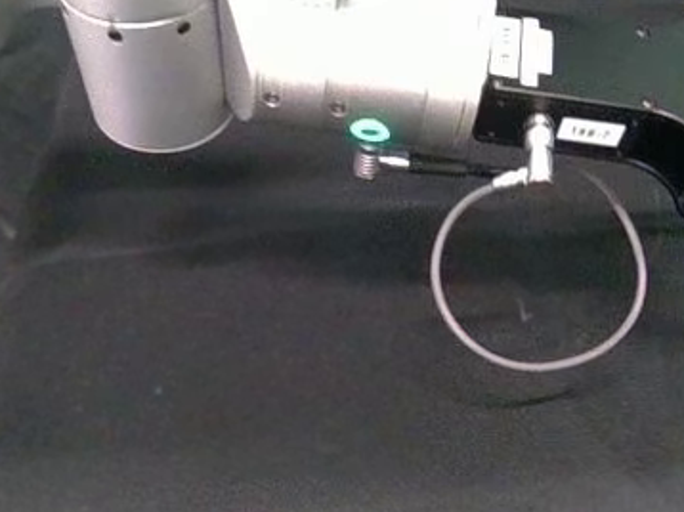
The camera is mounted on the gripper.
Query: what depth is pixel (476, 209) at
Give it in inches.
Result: around 16.4 in
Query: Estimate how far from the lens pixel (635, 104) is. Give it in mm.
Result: around 250 mm
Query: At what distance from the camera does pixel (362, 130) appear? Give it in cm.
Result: around 25.9 cm
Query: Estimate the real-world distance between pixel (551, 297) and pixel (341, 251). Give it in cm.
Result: around 10.3 cm
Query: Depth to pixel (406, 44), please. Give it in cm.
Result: around 24.4 cm
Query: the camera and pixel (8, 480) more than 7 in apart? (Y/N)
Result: Y
